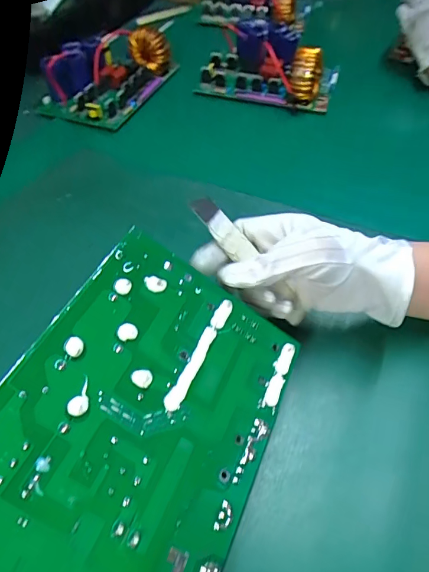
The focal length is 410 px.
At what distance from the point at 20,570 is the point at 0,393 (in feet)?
0.24

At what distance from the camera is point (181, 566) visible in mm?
195

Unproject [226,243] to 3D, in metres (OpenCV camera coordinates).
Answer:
(0.008, -0.031, 0.303)

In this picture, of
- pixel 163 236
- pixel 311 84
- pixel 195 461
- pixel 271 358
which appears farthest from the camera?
pixel 311 84

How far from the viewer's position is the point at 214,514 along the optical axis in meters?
0.21

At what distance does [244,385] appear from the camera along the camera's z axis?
0.825 feet

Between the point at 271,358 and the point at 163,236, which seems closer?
the point at 271,358

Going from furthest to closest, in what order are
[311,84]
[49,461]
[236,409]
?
[311,84]
[236,409]
[49,461]

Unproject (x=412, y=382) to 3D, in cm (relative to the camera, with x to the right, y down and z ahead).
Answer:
(15.9, 7.7, 33.2)

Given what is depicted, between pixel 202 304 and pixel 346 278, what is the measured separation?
4.18 inches

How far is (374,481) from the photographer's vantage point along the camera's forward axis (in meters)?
0.29

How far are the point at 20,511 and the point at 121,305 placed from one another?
109 mm

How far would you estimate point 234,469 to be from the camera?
0.739 ft

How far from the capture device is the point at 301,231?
0.973 feet

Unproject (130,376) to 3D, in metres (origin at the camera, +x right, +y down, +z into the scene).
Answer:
(-0.045, 0.049, 0.223)

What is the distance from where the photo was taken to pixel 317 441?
0.31 meters

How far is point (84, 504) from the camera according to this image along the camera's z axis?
188 millimetres

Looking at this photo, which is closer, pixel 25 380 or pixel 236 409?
pixel 25 380

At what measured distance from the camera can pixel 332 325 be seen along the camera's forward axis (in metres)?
0.38

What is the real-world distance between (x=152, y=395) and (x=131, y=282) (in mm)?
68

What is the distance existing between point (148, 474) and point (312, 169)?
641 mm

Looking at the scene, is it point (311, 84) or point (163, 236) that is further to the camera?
point (311, 84)

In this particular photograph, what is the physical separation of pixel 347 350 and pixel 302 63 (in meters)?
0.39
